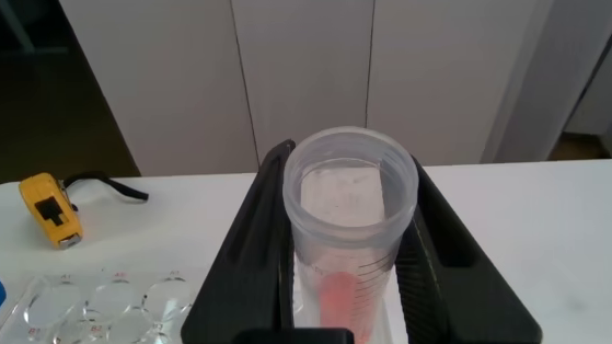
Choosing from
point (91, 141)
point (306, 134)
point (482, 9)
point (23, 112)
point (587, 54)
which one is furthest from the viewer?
point (23, 112)

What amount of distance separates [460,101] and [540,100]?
11.58 inches

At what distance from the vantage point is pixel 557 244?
0.310 meters

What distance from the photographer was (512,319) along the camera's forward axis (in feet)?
0.221

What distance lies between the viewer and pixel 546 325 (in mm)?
260

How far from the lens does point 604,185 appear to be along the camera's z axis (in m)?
0.360

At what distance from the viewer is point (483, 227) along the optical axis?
32.8 centimetres

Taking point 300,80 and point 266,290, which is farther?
point 300,80

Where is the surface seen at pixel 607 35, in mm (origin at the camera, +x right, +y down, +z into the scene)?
(738, -334, 858)

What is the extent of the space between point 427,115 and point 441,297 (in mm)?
1004

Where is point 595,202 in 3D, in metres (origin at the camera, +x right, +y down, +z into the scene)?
(0.283, 0.030, 0.344)

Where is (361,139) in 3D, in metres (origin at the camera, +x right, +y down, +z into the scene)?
(0.016, -0.009, 0.103)

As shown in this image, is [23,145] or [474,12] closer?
[474,12]

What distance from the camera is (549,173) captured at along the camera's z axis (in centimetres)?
37.5

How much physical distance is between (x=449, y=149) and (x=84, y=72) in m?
2.391

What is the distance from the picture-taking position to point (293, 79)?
109.8 cm

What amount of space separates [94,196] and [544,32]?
1.078m

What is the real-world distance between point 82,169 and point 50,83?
3.459 feet

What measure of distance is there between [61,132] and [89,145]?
242mm

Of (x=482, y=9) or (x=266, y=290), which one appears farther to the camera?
(x=482, y=9)

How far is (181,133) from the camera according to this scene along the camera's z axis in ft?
3.570

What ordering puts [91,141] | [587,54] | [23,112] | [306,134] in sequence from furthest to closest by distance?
[23,112], [91,141], [306,134], [587,54]

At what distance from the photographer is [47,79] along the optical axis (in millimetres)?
2304
